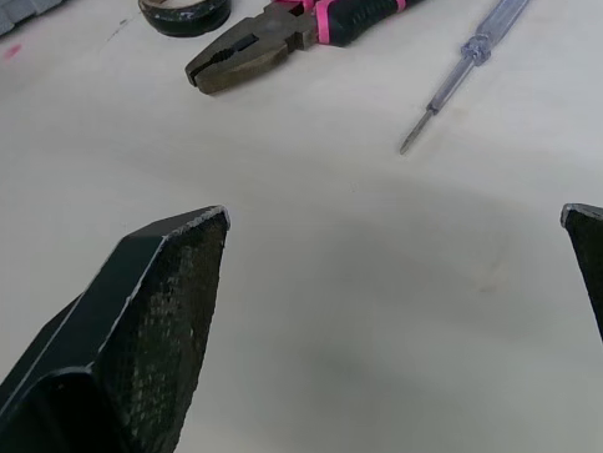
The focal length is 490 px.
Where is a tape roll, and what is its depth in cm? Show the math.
Location: (203, 16)
Endpoints: (138, 1), (229, 1)
Size in the image = 229 - 138 = 91 px
Physical size ≈ 4.1 cm
Distance from the camera = focal length * physical size / size in the image = 490 * 4.1 / 91 = 22.1 cm
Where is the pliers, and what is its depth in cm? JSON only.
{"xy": [300, 18], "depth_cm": 21.3}
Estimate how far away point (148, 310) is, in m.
0.064
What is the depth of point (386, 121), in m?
0.192
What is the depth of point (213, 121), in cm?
19.2
